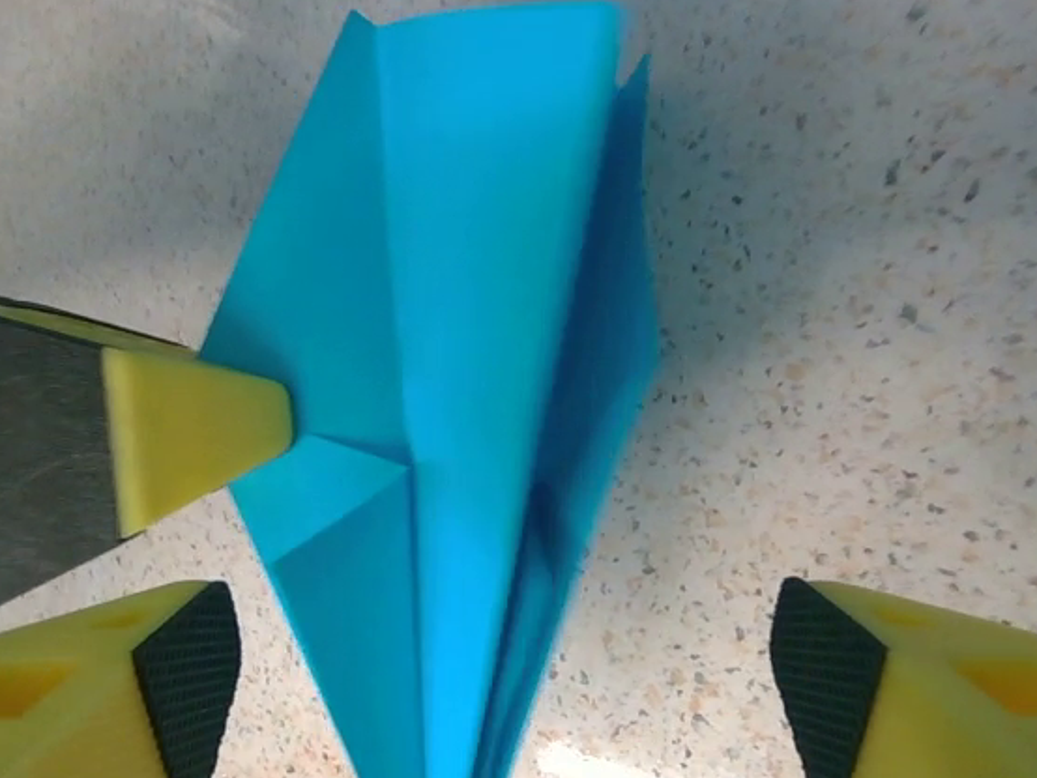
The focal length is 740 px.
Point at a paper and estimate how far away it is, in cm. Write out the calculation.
Pixel: (440, 283)
Edge pixels: (314, 675), (555, 4)
Size in the image = √((555 - 314)² + (675 - 4)²) = 713 px
Real size ≈ 14.2 cm
Distance = focal length × real size / size in the image = 740 × 14.2 / 713 = 14.7 cm
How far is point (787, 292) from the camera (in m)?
0.17
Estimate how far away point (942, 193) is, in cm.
15.7
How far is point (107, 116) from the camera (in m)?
0.39
